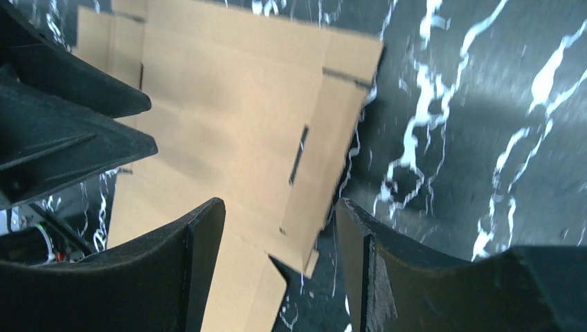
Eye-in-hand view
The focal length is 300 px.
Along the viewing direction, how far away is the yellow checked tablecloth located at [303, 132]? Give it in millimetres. I can't spot any yellow checked tablecloth.
